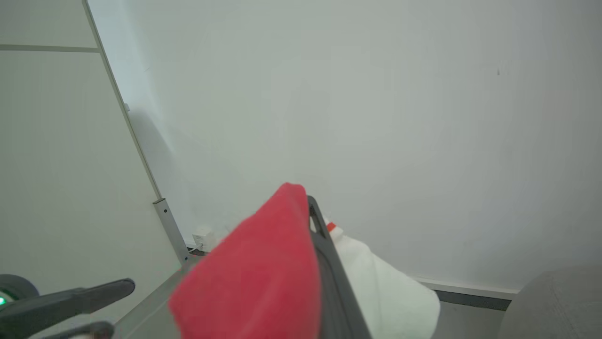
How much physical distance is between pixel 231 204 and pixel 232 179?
0.373 feet

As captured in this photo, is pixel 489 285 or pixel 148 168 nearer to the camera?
pixel 489 285

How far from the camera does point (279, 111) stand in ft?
2.127

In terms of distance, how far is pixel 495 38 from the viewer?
1.290ft

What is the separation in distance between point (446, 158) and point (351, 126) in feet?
0.751

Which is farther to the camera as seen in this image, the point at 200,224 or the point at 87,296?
the point at 200,224

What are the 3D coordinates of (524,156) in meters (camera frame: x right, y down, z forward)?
(0.455, -0.064, 0.440)

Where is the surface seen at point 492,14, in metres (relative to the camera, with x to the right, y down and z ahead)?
(0.347, -0.311, 0.381)

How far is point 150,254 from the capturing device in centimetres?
83.5

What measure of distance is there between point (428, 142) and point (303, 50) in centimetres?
36.8

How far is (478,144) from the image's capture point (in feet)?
1.538

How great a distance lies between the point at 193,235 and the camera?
1029 mm

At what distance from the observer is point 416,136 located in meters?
0.517

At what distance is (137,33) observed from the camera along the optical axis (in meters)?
0.763

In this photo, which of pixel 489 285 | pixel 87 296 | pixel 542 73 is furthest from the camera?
pixel 489 285

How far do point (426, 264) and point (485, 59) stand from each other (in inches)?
19.96

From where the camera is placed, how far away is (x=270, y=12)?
55.4cm

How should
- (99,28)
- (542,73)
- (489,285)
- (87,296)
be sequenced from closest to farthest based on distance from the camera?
(87,296) → (542,73) → (489,285) → (99,28)

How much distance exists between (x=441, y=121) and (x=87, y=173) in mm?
967

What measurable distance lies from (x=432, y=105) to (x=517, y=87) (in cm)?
14.6

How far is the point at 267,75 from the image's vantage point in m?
0.623

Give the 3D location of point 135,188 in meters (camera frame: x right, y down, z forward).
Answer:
(-0.570, 0.001, 0.792)
